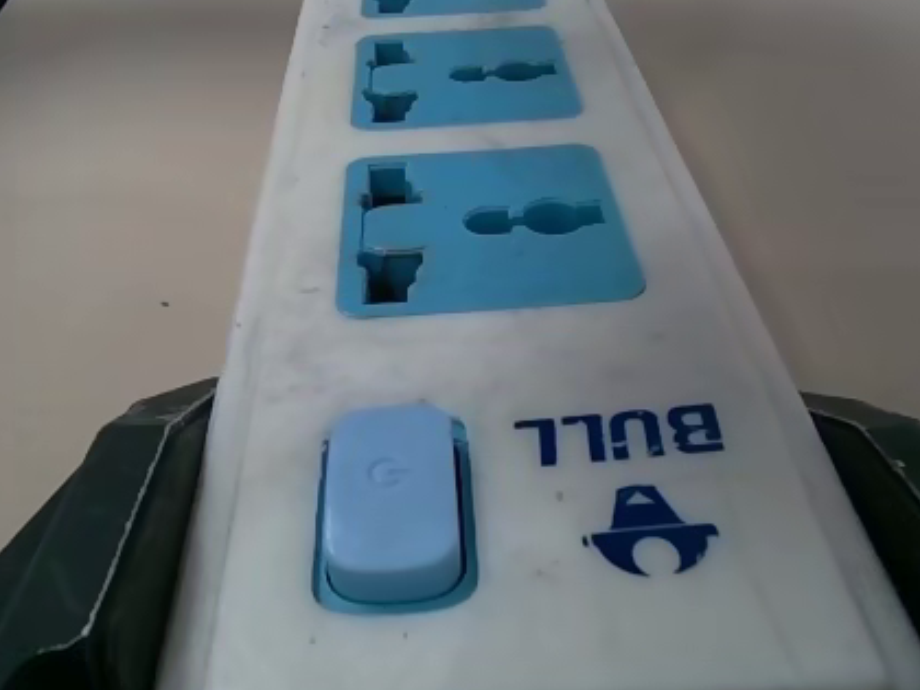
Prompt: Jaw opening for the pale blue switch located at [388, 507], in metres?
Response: Around 0.011 m

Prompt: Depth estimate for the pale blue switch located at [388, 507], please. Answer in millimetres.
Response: Around 67 mm

